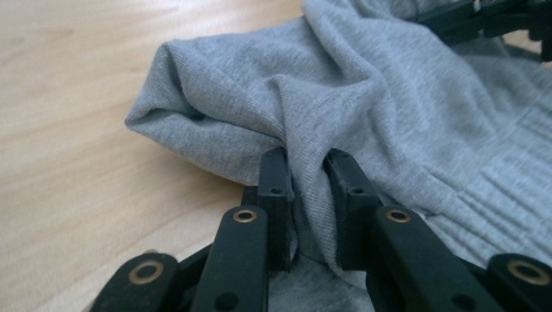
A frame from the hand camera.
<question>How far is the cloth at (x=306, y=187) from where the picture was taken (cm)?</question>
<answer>9.0 cm.</answer>
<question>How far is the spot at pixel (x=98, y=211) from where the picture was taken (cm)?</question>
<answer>11.8 cm.</answer>
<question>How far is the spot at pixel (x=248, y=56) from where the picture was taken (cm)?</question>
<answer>13.1 cm.</answer>
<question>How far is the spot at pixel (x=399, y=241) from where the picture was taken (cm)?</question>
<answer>6.1 cm.</answer>
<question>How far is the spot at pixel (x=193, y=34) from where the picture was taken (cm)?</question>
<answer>19.4 cm.</answer>
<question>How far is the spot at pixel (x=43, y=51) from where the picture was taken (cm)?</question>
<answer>16.4 cm.</answer>
